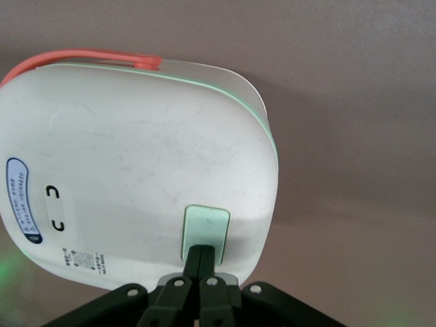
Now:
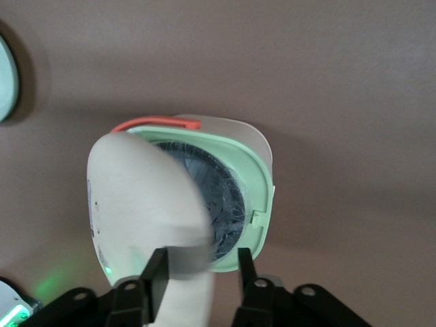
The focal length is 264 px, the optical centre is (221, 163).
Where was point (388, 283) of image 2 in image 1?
[396, 271]
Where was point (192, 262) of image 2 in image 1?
moved
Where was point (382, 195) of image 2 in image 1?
[404, 170]
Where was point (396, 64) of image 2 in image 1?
out of view
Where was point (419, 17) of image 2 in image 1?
out of view
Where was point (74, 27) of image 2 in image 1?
out of view
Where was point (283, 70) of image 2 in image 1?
out of view
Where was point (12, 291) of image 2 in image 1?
out of view
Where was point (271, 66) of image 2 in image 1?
out of view
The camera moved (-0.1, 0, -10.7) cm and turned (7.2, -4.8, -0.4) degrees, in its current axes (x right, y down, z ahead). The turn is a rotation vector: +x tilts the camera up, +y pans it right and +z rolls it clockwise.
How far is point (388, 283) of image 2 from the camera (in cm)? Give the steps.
In image 1: (396, 271)
Lens distortion: small
With the camera's turn undone = (396, 271) rotated by (-7.2, 4.8, 0.4) degrees = (442, 322)
Disparity in x = 442 − 388 = 54 px
Pixels from centre = 442 − 221 = 221 px
Depth = (focal length × move right − pixels from centre × move ahead) / disparity = (264 × (-0.1) − 221 × (-10.7)) / 54 = (-26.4 − (-2364.7)) / 54 = 2338.3 / 54 = 43.3 cm
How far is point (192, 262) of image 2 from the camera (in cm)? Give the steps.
In image 1: it moved, so can't triangulate
Depth ≈ 15.3 cm
